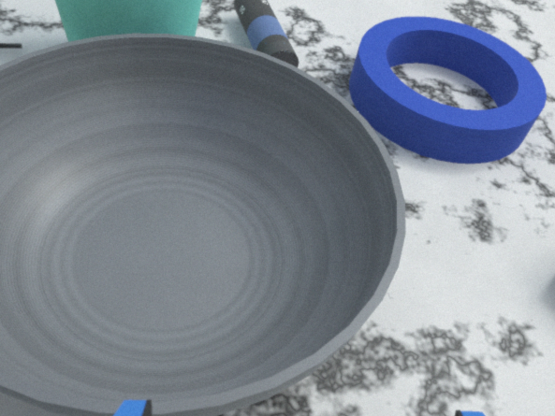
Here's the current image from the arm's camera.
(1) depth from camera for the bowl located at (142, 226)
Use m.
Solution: Approx. 0.237 metres.
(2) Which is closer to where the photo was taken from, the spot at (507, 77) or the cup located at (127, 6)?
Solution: The cup located at (127, 6).
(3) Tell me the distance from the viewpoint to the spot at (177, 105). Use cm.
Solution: Approx. 26.0 centimetres.
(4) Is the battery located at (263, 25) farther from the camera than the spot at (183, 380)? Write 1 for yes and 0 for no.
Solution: 1
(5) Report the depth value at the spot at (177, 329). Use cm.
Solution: Approx. 20.8 centimetres.
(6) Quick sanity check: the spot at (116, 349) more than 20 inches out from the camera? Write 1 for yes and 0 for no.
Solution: 0
